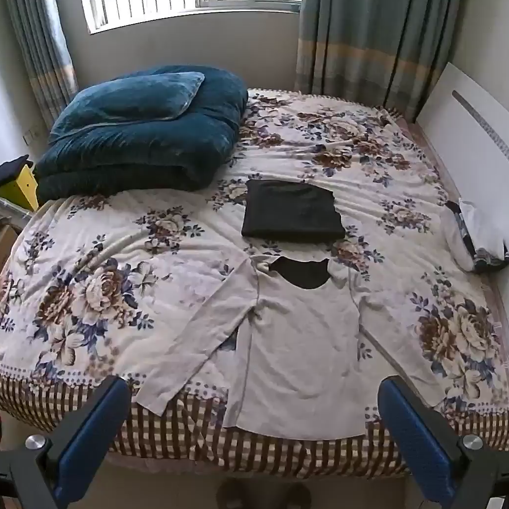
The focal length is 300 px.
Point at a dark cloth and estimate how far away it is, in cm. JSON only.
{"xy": [284, 211], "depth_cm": 94.7}
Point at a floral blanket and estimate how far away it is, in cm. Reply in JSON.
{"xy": [101, 280], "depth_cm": 83.2}
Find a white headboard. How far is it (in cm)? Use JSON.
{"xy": [481, 131], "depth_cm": 92.3}
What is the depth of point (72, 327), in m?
0.761
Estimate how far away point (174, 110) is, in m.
0.944
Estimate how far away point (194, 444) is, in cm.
62.7
